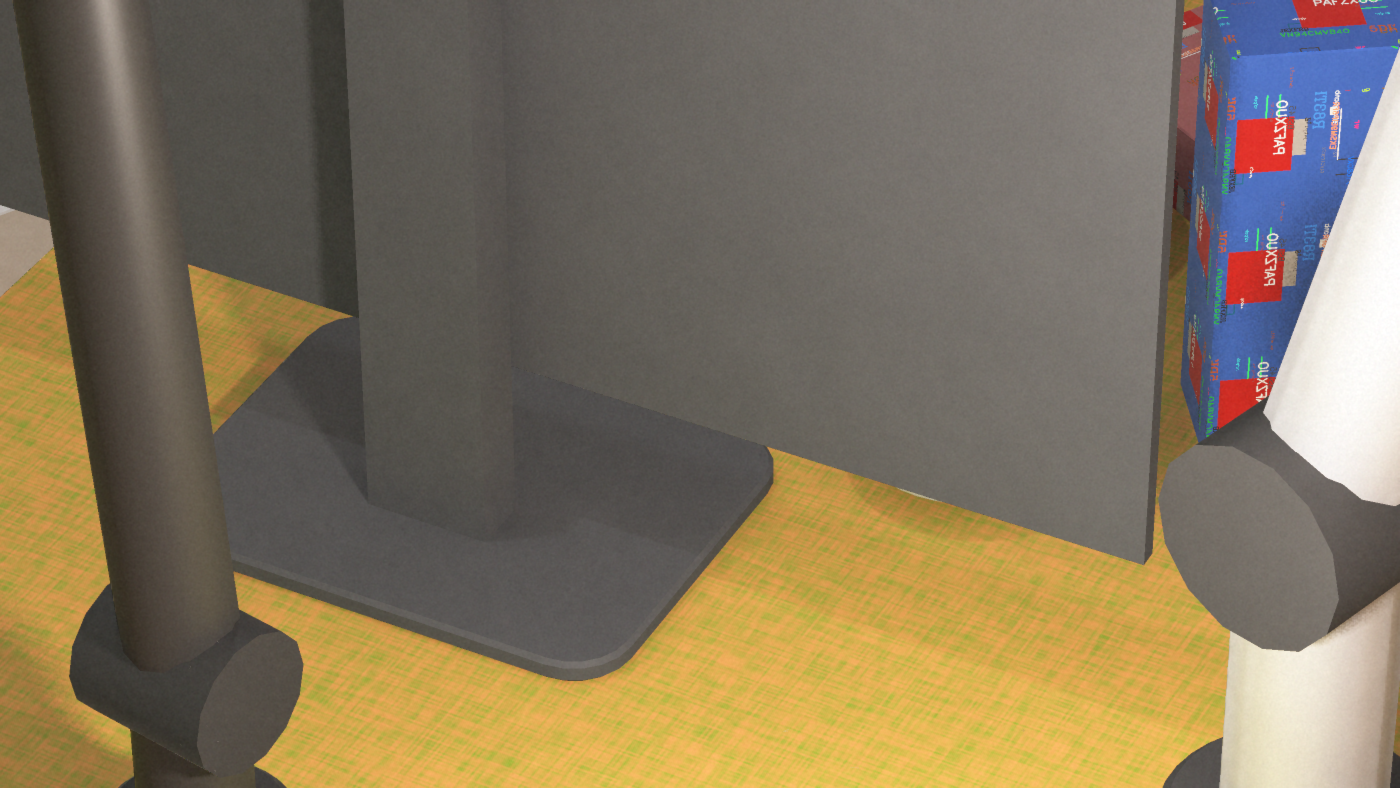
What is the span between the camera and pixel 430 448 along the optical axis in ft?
7.435

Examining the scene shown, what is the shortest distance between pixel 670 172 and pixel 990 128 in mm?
148

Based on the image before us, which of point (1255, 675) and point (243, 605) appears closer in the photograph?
point (1255, 675)

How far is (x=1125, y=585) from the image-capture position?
89.50 inches

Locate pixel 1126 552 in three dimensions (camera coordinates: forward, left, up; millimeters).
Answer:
(2155, -163, -61)

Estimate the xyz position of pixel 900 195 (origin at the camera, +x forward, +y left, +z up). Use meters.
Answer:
(2.110, -0.075, 0.074)

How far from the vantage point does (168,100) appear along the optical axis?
2.266m

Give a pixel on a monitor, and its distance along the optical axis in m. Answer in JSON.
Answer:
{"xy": [667, 265], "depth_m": 2.186}

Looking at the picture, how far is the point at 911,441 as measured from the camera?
7.139 ft

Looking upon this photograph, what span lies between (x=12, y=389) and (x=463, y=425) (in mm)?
236

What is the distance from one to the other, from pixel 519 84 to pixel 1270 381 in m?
0.355

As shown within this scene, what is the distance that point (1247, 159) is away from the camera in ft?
7.364

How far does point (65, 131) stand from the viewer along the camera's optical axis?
1.877 m

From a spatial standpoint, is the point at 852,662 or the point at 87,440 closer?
the point at 87,440

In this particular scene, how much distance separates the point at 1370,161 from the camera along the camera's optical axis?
1886 mm

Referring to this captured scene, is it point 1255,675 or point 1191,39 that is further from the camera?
point 1191,39

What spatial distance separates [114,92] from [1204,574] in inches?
17.19

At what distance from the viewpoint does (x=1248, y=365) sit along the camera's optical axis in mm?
2307
